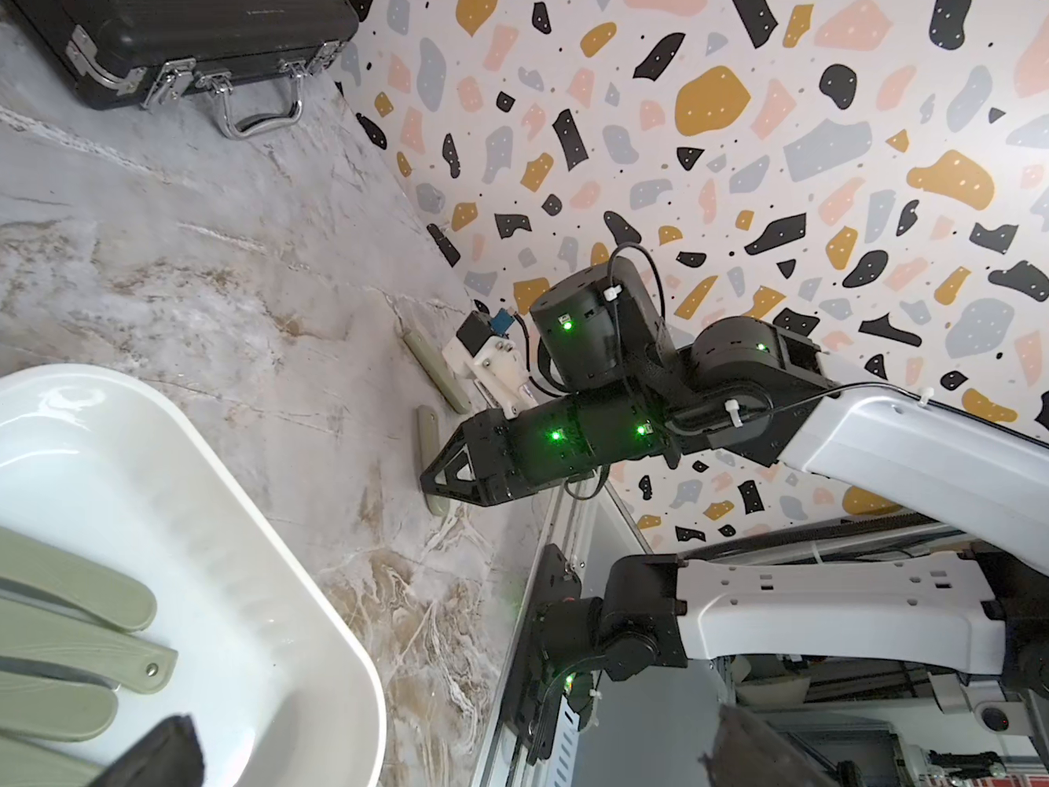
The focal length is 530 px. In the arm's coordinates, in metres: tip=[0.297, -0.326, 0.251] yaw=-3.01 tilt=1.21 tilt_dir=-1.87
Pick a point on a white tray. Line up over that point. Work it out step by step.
White tray: at (215, 471)
Spot straight below the gripper: (65, 767)
Error right in the picture ≈ 0.009 m
Error up in the picture ≈ 0.117 m
Picture right, in the arm's axes = (cos(yaw), sin(yaw)) = (cos(-3.01), sin(-3.01)) = (-0.991, -0.131)
Picture up, in the arm's axes = (-sin(yaw), cos(yaw)) = (0.131, -0.991)
Move = error right × picture right + error up × picture up = 0.009 × (-0.991, -0.131) + 0.117 × (0.131, -0.991) = (0.006, -0.117) m
Target = tip + move = (0.297, -0.326) + (0.006, -0.117) = (0.303, -0.443) m
Length of the move = √(0.006² + (-0.117)²) = 0.117 m
Already lined up (within 0.02 m)? 0.117 ≥ 0.02, so no
